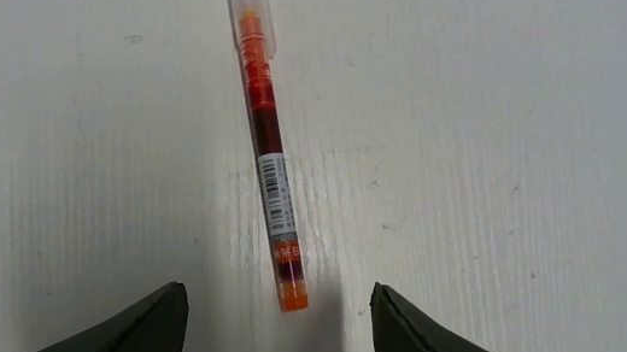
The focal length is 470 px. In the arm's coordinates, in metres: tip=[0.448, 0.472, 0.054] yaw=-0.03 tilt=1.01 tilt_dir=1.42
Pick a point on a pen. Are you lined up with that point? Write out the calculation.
Pen: pixel (253, 69)
Going straight down, the gripper lands at: (266, 294)
Offset right in the image ≈ -0.008 m
Offset up in the image ≈ 0.085 m
Image right, in the arm's axes = (cos(yaw), sin(yaw)) = (cos(-0.03), sin(-0.03)) = (1.000, -0.030)
Image up, in the arm's axes = (-sin(yaw), cos(yaw)) = (0.030, 1.000)
Move = offset right × image right + offset up × image up = -0.008 × (1.000, -0.030) + 0.085 × (0.030, 1.000) = (-0.005, 0.085) m
New position = tip + move = (0.448, 0.472) + (-0.005, 0.085) = (0.443, 0.557) m
Length of the move = √((-0.005)² + 0.085²) = 0.085 m
Lined up (within 0.02 m)? 0.085 ≥ 0.02, so no
